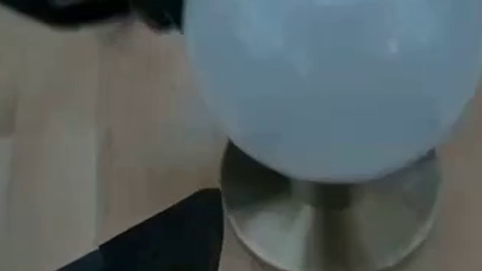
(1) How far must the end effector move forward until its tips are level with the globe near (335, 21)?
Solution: 1.8 centimetres
